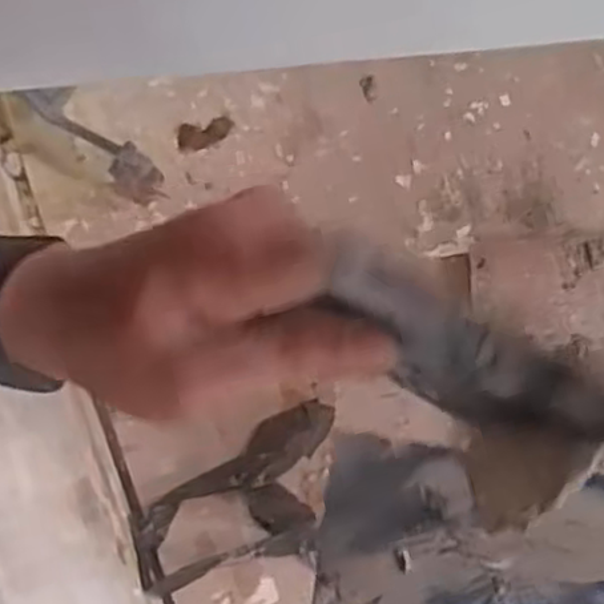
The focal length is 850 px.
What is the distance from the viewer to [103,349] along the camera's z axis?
278 mm

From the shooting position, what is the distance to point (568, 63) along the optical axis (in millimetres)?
820

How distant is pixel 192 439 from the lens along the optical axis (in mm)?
789

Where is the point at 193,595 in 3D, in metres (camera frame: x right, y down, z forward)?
(-0.091, 0.254, 0.751)

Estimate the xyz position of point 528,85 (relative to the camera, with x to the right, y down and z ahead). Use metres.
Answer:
(0.224, -0.212, 0.830)

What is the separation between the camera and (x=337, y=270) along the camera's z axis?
0.25 meters

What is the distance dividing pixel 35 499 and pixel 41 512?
0.037 ft

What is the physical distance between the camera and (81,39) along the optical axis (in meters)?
0.51

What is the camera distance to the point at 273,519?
29.76 inches

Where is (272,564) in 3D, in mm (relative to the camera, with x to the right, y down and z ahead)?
(-24, 228, 743)

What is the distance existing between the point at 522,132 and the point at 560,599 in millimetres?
596

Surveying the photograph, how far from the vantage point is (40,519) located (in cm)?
64.3

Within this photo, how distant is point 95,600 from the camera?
2.146 feet

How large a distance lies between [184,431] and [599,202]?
1.461ft

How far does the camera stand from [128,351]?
27.3 cm
